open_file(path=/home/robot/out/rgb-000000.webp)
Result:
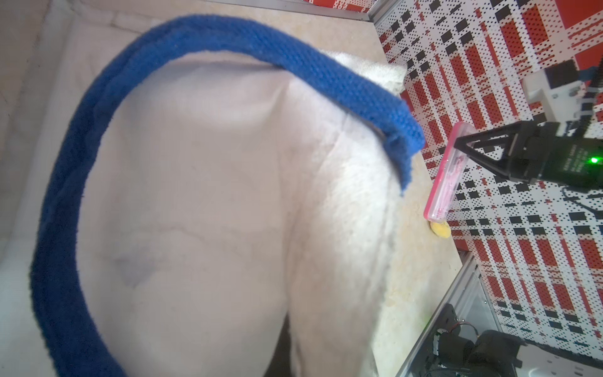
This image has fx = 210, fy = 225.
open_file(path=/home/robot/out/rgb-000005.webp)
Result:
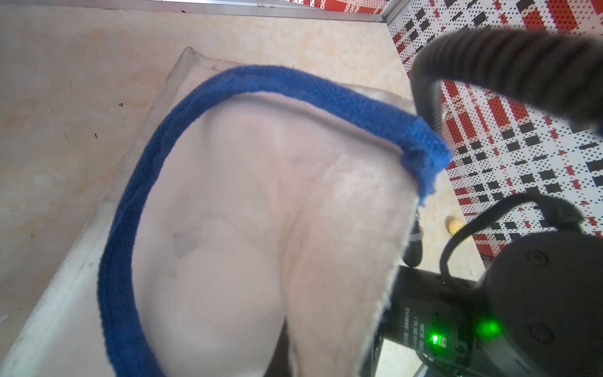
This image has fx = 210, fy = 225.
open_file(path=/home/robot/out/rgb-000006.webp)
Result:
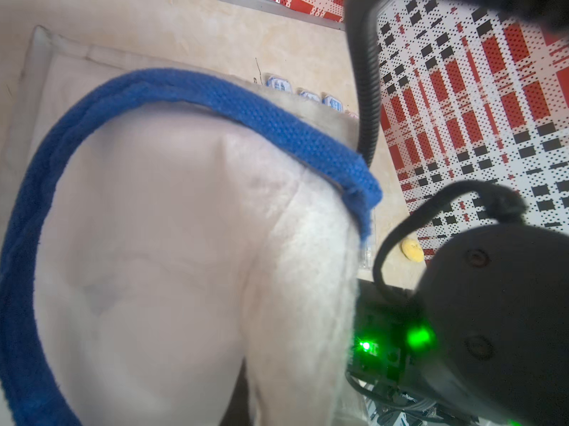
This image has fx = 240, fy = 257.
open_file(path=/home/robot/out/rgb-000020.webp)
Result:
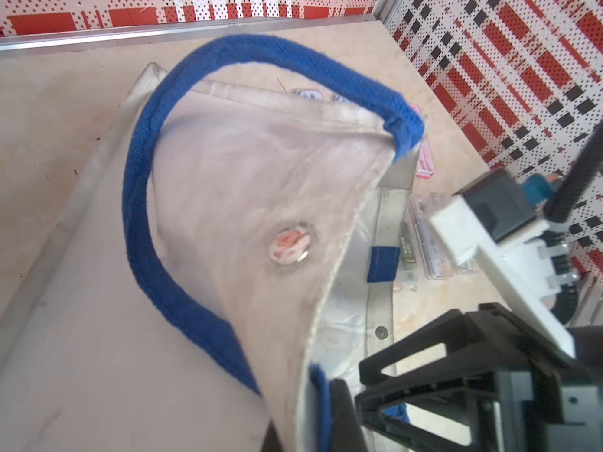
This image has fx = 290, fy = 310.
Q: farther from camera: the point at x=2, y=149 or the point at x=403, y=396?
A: The point at x=2, y=149.
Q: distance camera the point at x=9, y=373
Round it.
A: Approximately 25 cm.
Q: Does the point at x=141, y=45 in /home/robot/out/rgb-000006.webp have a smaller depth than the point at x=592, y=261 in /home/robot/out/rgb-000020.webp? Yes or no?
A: Yes.
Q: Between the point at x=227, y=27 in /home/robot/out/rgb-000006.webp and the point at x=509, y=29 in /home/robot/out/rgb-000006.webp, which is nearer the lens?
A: The point at x=227, y=27 in /home/robot/out/rgb-000006.webp.
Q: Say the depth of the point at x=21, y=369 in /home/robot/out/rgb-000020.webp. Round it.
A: Approximately 26 cm.
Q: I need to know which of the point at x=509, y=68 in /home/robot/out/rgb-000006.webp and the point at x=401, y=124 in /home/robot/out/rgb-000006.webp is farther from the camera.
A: The point at x=401, y=124 in /home/robot/out/rgb-000006.webp.
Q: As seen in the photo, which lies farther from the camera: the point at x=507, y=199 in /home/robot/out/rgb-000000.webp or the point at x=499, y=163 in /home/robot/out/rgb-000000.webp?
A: The point at x=507, y=199 in /home/robot/out/rgb-000000.webp.
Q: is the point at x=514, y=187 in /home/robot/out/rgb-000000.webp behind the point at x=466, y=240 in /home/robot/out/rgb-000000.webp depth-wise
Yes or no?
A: No.
